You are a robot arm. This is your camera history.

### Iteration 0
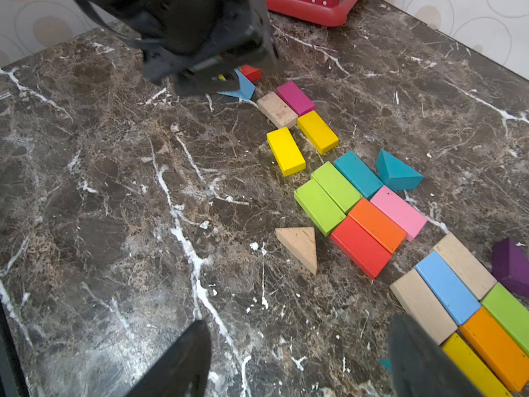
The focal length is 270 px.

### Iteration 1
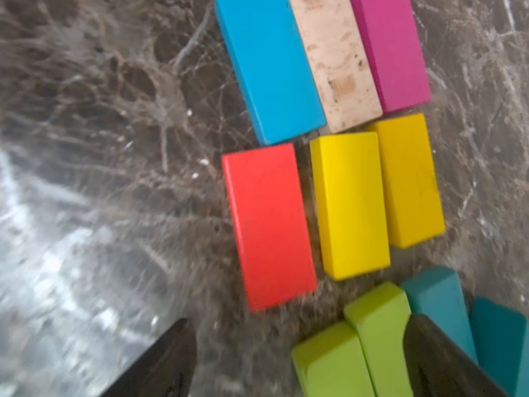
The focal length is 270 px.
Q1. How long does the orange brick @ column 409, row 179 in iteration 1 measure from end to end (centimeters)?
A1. 6.0 centimetres

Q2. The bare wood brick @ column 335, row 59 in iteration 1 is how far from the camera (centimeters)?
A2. 12.3 centimetres

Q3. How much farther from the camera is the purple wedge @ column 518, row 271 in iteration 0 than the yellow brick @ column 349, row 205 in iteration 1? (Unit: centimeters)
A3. 13.7 centimetres

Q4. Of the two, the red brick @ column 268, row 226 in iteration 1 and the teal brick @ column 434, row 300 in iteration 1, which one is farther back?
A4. the teal brick

